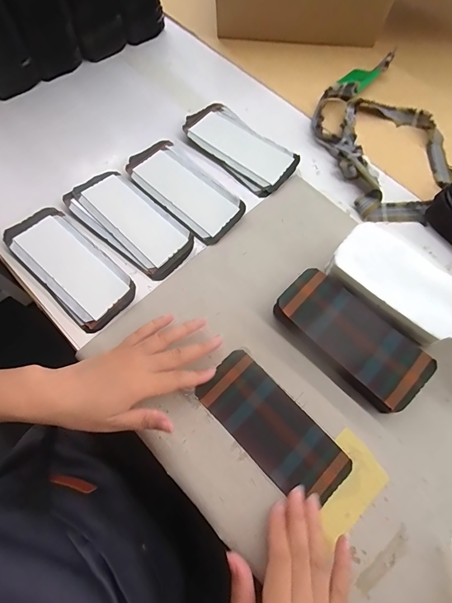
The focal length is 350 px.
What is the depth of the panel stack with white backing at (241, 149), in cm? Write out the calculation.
Endpoints: (189, 115), (285, 180)
True size ≈ 16.5 cm
Size in pixels = √((285 - 189)² + (180 - 115)²) = 116 px
Depth = focal length · true size / size in pixels = 350 · 16.5 / 116 = 49.8 cm
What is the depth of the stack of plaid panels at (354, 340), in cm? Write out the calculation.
Endpoints: (287, 286), (416, 395)
True size ≈ 18.6 cm
Size in pixels = √((416 - 287)² + (395 - 286)²) = 169 px
Depth = focal length · true size / size in pixels = 350 · 18.6 / 169 = 38.5 cm
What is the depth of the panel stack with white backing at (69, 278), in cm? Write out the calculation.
Endpoints: (23, 220), (118, 314)
True size ≈ 15.9 cm
Size in pixels = √((118 - 23)² + (314 - 220)²) = 134 px
Depth = focal length · true size / size in pixels = 350 · 15.9 / 134 = 41.5 cm
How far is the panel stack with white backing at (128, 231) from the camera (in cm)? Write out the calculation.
Endpoints: (83, 183), (181, 264)
True size ≈ 16.1 cm
Size in pixels = √((181 - 83)² + (264 - 183)²) = 127 px
Depth = focal length · true size / size in pixels = 350 · 16.1 / 127 = 44.4 cm
